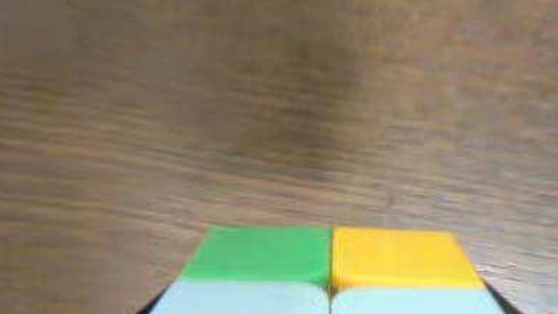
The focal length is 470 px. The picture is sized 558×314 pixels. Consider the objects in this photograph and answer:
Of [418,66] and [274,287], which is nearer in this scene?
[274,287]

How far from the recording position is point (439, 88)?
0.463ft

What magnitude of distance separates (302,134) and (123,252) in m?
0.073

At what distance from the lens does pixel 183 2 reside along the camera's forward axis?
147mm

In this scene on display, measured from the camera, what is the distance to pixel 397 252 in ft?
0.299

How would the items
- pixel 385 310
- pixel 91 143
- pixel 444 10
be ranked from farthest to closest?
1. pixel 91 143
2. pixel 444 10
3. pixel 385 310

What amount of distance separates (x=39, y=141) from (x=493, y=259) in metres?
0.154

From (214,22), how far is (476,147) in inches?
3.61

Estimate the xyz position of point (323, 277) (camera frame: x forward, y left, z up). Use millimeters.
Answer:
(83, -8, -21)

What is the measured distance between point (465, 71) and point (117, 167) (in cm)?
11.6

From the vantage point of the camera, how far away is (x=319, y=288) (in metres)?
0.079

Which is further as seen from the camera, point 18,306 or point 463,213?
point 18,306

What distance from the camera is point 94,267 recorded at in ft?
0.551

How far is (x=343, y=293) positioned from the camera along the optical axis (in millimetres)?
78

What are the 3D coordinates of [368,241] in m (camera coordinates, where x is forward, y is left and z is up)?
(0.096, -0.019, -0.017)

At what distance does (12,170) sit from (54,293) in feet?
0.145

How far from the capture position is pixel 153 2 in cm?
14.9

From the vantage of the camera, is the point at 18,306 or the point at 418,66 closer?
the point at 418,66

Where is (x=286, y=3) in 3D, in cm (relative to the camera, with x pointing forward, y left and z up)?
(14.3, -0.2, 4.8)

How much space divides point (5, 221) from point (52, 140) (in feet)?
0.110

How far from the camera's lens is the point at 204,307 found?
0.250 feet

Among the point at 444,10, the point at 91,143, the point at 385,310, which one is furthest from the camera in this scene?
the point at 91,143

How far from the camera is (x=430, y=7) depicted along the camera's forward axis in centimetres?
13.7
